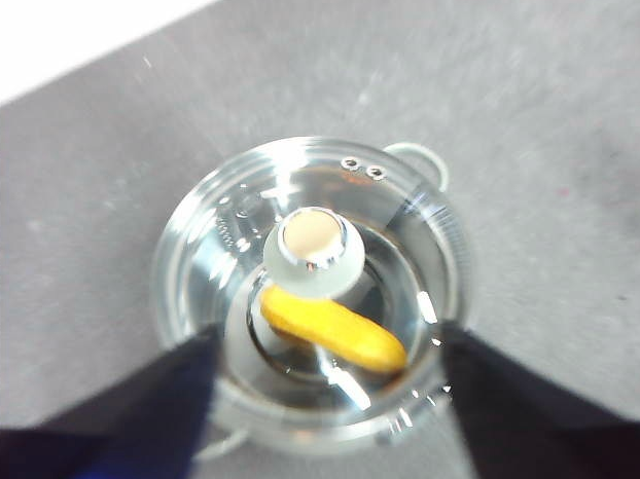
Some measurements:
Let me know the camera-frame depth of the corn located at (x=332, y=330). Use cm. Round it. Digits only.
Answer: 38
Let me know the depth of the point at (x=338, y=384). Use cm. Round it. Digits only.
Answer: 43
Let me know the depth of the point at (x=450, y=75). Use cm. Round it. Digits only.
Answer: 62
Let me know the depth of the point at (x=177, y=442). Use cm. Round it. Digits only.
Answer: 10
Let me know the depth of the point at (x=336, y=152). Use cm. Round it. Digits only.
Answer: 39
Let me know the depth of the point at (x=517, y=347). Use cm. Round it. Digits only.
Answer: 46
